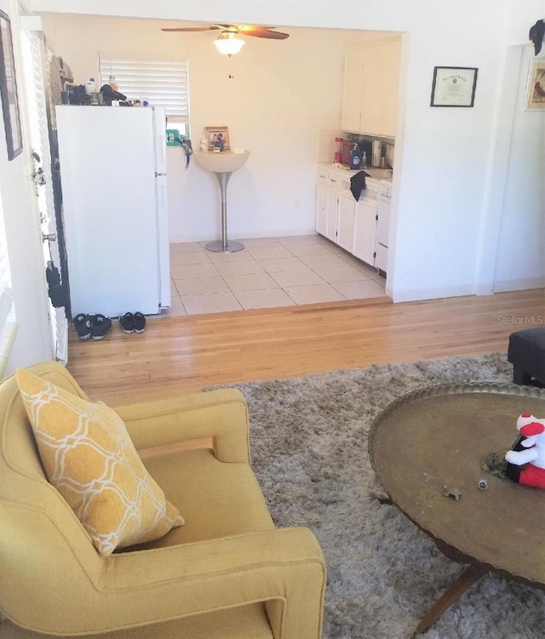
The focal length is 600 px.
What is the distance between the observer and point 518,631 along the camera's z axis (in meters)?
1.80

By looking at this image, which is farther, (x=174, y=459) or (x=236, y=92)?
(x=236, y=92)

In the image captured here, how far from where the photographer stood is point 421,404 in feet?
7.37

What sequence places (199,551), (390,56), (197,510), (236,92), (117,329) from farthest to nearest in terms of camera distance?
(236,92), (390,56), (117,329), (197,510), (199,551)

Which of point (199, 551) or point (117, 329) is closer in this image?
point (199, 551)

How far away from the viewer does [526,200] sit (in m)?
4.92

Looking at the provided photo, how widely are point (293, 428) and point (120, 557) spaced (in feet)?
5.58

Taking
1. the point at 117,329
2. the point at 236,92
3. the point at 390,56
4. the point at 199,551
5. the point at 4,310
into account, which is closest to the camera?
the point at 199,551

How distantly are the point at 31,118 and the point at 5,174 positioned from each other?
1307mm

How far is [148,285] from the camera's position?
441 centimetres

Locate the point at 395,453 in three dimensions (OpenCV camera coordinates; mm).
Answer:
(402, 436, 1968)

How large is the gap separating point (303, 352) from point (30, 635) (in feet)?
8.94

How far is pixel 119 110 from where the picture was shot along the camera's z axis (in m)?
3.99

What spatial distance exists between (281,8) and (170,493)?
3386mm

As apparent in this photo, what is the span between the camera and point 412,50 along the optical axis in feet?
14.0

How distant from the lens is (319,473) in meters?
2.58

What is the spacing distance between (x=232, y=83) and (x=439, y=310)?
340 cm

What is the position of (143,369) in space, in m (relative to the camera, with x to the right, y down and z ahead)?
(-0.78, 0.30, 3.64)

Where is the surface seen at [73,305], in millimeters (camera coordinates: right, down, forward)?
(-1425, -104, 4320)

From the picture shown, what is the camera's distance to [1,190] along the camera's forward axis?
2059mm

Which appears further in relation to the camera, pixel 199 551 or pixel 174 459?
pixel 174 459

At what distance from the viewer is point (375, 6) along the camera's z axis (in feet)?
13.5

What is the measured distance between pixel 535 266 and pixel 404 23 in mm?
2316
